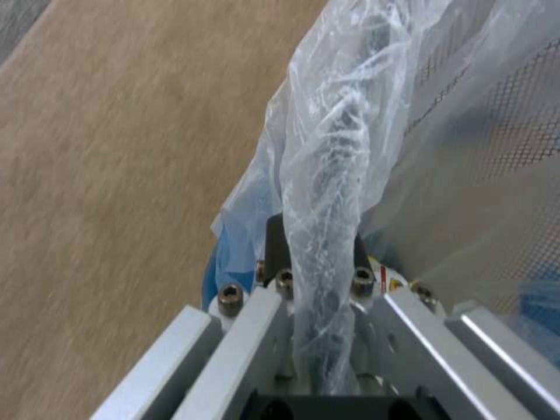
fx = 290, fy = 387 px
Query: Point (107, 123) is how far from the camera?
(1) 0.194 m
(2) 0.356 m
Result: 2
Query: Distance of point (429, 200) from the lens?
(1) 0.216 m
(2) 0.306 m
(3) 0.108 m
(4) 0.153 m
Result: 1
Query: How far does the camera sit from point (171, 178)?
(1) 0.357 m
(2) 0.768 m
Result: 1
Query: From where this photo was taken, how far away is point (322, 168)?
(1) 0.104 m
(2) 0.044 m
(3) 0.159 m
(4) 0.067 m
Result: 1
